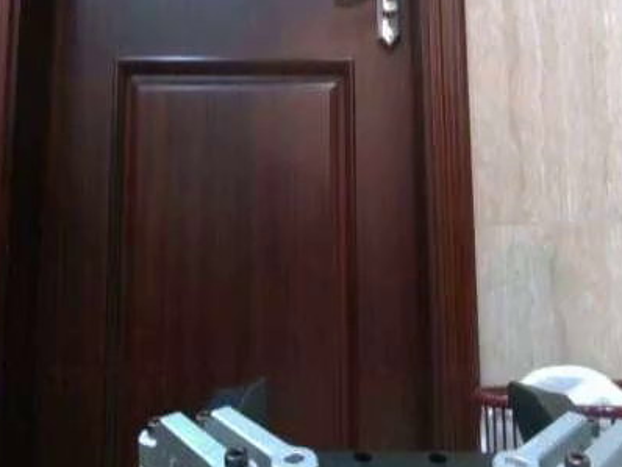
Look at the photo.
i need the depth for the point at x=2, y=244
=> approx. 87 cm
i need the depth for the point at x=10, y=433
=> approx. 88 cm
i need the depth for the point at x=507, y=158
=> approx. 86 cm
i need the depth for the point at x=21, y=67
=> approx. 91 cm
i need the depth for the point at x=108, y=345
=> approx. 95 cm
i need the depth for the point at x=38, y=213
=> approx. 95 cm
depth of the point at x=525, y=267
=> approx. 84 cm
